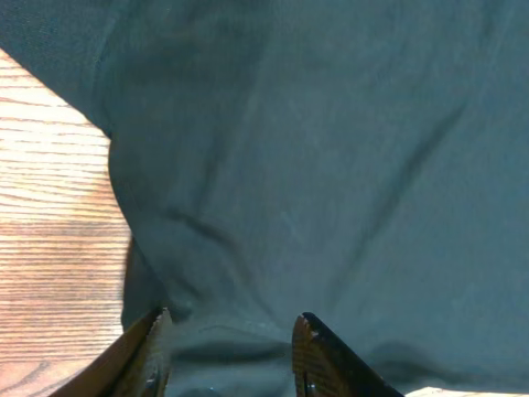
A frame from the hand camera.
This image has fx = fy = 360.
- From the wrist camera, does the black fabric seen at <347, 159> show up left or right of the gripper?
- right
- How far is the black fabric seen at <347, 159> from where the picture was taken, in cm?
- 23.4 centimeters
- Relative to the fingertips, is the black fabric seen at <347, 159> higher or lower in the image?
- higher
